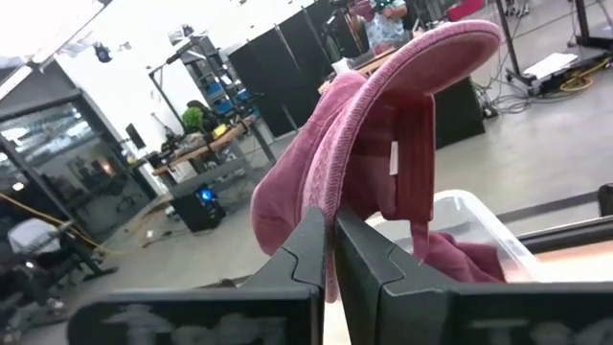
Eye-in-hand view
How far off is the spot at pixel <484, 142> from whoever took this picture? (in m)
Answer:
Depth: 2.35 m.
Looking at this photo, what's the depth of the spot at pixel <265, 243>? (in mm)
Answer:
Its depth is about 156 mm.
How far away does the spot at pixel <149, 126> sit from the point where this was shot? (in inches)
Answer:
Roughly 183 in from the viewpoint.
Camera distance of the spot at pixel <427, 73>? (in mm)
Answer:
Close to 128 mm.
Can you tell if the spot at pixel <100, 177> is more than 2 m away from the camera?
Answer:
Yes.
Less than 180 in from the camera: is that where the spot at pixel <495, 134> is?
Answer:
Yes.
